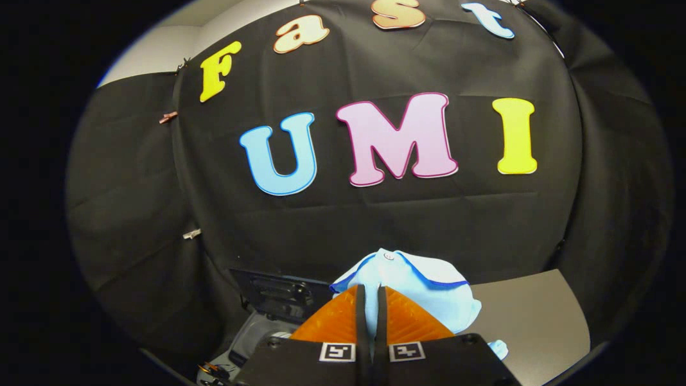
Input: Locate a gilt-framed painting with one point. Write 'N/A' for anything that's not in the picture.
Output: N/A
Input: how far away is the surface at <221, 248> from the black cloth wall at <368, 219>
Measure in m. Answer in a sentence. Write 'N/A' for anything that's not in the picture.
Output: My estimate is 0.854m.
